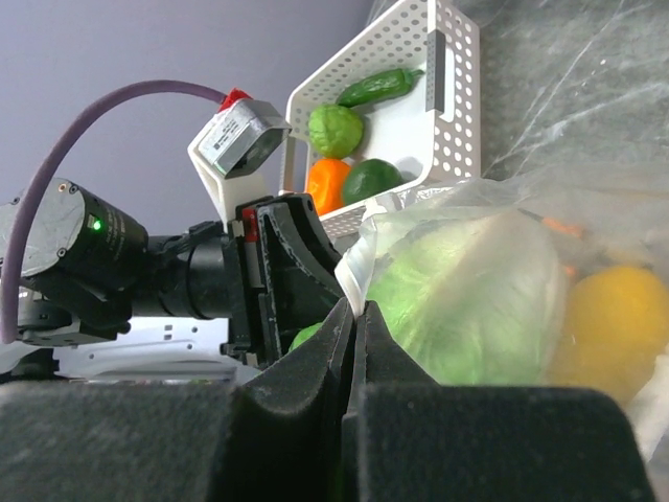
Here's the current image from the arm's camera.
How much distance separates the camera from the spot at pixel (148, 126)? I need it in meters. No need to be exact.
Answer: Along the camera's viewing axis, the spot at pixel (148, 126) is 0.67 m out.
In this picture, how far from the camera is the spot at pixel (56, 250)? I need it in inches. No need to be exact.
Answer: From where the picture was taken, the spot at pixel (56, 250) is about 10 in away.
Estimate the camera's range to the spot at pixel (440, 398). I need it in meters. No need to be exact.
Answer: The spot at pixel (440, 398) lies at roughly 0.03 m from the camera.
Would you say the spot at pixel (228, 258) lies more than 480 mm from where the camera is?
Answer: no
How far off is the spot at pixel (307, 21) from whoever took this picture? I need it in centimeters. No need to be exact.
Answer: Measured from the camera, the spot at pixel (307, 21) is 69 cm away.
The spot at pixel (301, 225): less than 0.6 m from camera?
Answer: yes
